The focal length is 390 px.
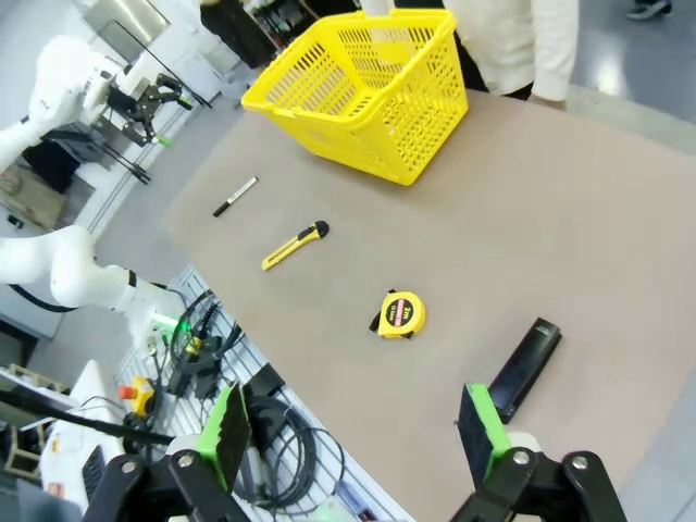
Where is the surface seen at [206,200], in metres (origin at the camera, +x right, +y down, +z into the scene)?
(-0.364, -0.178, 0.961)

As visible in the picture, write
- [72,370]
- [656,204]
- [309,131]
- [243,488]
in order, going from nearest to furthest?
[656,204]
[309,131]
[243,488]
[72,370]

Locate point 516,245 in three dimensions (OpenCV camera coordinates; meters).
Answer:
(0.219, -0.032, 0.482)

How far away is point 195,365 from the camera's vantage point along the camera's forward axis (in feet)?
2.840

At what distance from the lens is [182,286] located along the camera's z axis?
1091 mm

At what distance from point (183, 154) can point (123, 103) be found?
3.409 meters

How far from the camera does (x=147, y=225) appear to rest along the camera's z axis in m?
3.333

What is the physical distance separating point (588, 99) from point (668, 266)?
165.4cm

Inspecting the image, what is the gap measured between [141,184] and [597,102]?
431.9 cm

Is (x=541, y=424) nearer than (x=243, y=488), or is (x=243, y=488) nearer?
(x=541, y=424)

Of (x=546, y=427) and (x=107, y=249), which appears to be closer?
(x=546, y=427)

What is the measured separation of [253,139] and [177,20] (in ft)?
12.473

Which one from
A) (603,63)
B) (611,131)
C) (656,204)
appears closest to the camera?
(656,204)

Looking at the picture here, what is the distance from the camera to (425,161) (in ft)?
1.975

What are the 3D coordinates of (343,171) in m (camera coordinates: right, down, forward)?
(-0.009, -0.184, 0.723)

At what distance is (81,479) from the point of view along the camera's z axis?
0.878m

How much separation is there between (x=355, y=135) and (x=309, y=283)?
0.833 ft

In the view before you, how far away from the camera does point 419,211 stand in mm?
589

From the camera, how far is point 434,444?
1.382ft

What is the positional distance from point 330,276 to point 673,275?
1.614 feet

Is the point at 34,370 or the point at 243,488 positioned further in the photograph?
the point at 34,370

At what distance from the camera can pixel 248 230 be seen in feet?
2.617

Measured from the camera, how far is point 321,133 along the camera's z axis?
597 mm
